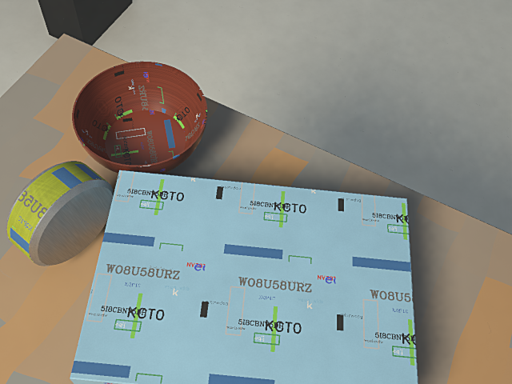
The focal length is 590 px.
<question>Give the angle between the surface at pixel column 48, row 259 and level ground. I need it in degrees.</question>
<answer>90 deg.</answer>
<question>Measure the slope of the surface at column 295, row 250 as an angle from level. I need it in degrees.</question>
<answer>0 deg.</answer>
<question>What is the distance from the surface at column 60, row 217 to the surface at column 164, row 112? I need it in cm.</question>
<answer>17.5 centimeters.</answer>
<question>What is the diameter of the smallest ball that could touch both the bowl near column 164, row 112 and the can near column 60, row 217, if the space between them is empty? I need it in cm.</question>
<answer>1.1 centimeters.</answer>
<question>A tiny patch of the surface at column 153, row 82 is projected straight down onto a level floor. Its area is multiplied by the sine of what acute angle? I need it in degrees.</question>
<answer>22 deg.</answer>
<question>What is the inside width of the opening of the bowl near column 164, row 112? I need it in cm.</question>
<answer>11.5 centimeters.</answer>
